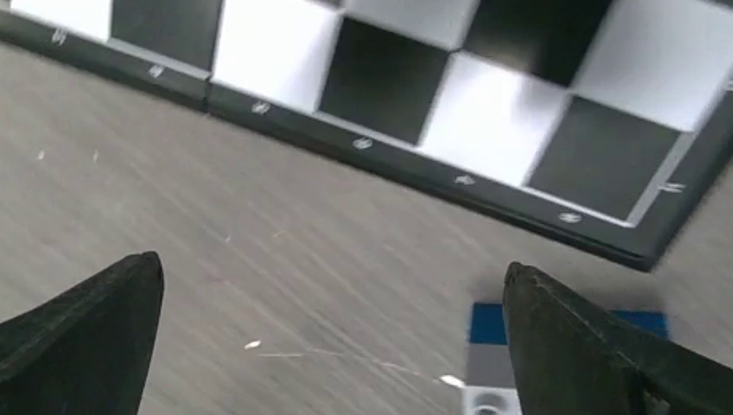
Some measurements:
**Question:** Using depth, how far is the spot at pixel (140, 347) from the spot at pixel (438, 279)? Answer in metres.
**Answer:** Around 0.130 m.

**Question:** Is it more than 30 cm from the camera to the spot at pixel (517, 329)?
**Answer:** No.

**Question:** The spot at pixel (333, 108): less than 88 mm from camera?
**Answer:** No.

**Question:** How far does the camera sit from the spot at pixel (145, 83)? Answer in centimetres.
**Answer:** Around 20.5 cm.

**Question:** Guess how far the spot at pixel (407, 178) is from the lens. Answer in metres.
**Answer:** Around 0.211 m.

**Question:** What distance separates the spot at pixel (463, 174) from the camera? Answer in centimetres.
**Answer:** Around 20.5 cm.

